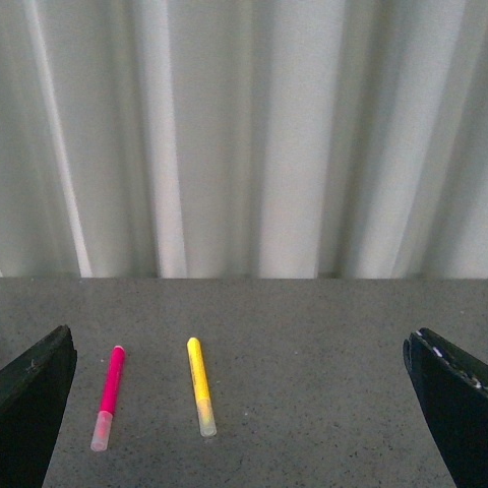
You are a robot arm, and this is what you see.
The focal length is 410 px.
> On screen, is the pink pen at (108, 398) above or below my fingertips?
Below.
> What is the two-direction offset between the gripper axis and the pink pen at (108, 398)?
Left 0.108 m; down 0.283 m.
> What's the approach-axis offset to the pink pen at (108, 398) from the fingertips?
Around 0.216 m.
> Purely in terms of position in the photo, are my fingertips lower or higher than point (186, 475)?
Higher.
